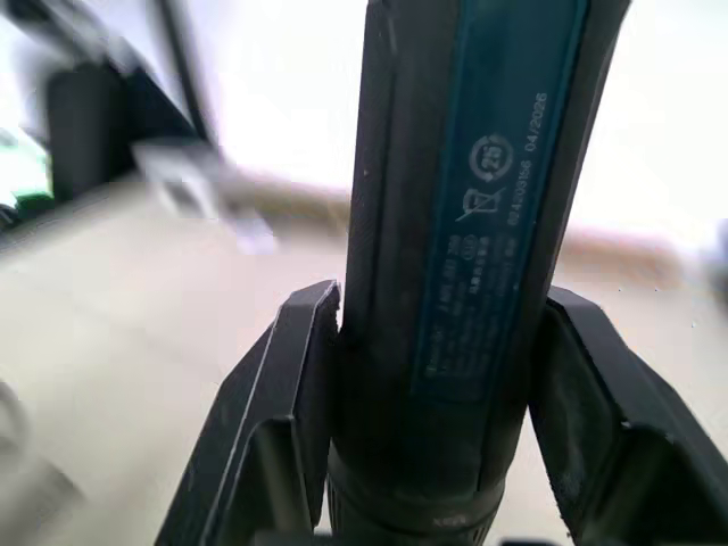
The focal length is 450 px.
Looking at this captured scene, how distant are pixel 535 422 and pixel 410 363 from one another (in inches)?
1.12

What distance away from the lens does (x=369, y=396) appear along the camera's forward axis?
0.076 metres

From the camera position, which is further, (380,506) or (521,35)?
(380,506)

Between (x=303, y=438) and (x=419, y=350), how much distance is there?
0.070 feet

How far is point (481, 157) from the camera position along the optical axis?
5.9 centimetres

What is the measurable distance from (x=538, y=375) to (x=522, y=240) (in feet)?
0.092

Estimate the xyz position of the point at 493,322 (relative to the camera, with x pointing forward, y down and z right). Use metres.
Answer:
(0.067, 0.008, 0.020)

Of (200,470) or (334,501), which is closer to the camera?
(200,470)

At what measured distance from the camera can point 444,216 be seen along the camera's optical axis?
0.200ft

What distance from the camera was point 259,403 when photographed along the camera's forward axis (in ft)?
0.198

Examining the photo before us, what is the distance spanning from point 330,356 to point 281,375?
17 mm

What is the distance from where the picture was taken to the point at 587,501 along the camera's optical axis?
0.062 metres

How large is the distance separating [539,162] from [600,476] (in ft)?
0.145

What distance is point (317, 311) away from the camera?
0.251 feet

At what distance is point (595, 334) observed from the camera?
0.220 ft

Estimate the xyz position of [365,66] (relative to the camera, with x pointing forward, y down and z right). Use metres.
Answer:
(0.064, -0.030, 0.000)

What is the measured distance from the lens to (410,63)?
0.058 metres

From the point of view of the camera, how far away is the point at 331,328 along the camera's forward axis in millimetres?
83

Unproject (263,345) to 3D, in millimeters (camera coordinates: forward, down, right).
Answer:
(70, 12, -16)
